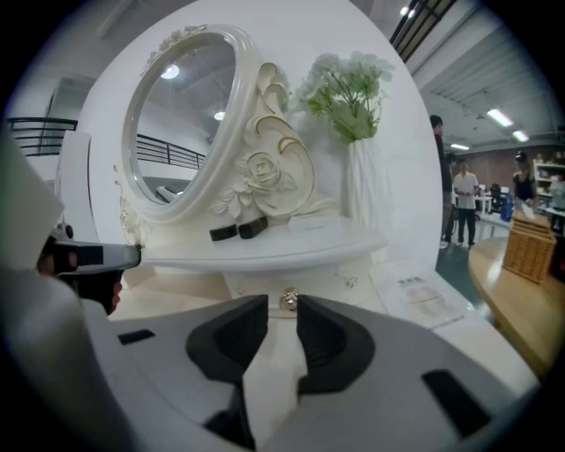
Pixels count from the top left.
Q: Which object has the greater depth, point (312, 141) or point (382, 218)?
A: point (312, 141)
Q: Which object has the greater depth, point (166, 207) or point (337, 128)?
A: point (166, 207)
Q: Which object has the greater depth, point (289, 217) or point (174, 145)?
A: point (174, 145)
